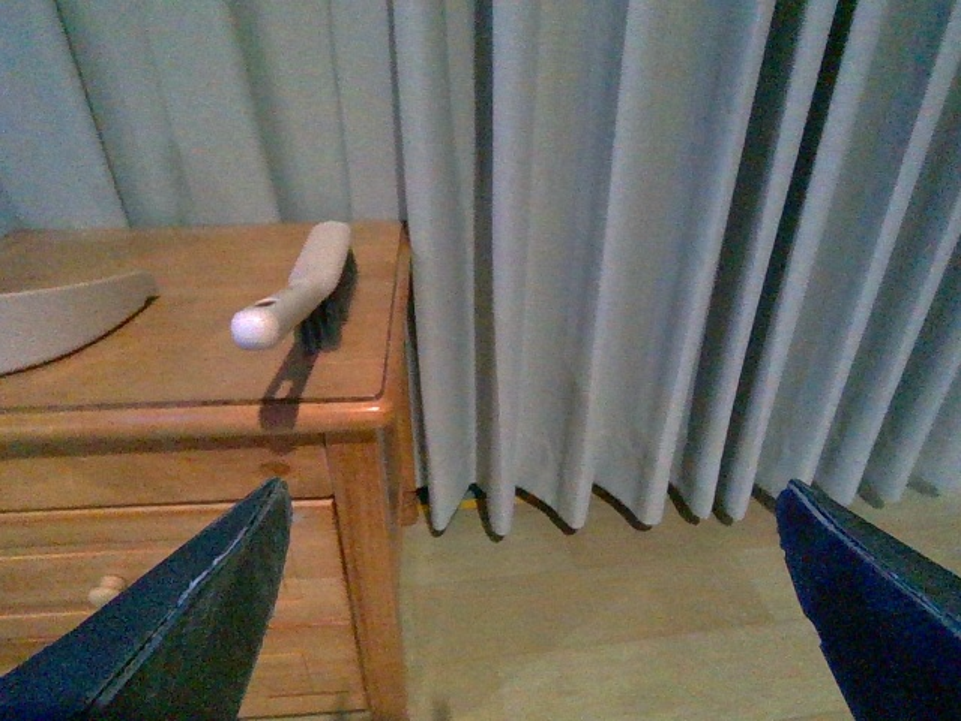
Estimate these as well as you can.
**Question:** Along the line the hand is pointing, how far ahead of the fingertips does the brush at column 311, row 304 lie in centimeters?
**Answer:** 29.2

**Question:** For alignment with the brush at column 311, row 304, is a rightward move of the end effector required?
**Answer:** no

